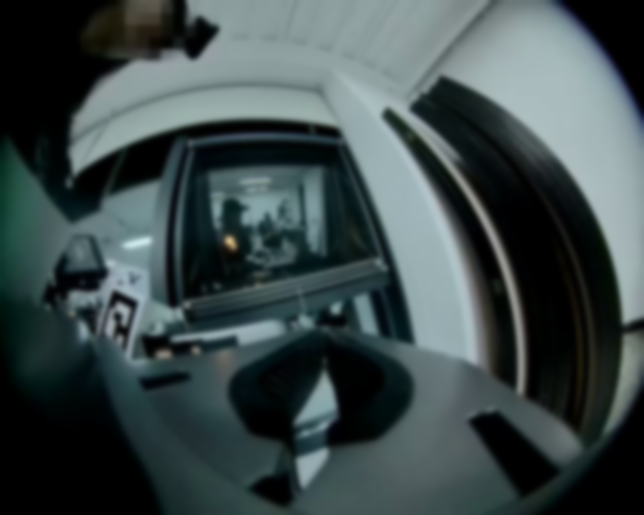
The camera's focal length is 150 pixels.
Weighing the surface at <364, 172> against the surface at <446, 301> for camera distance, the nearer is the surface at <446, 301>.
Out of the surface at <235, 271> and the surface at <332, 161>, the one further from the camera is the surface at <332, 161>.
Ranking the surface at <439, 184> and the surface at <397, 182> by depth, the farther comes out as the surface at <397, 182>.
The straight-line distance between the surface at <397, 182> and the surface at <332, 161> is 435 millimeters.
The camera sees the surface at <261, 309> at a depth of 483 millimeters.
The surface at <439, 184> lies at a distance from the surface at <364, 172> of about 394 millimeters.
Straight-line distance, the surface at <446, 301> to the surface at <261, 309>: 672 millimeters.
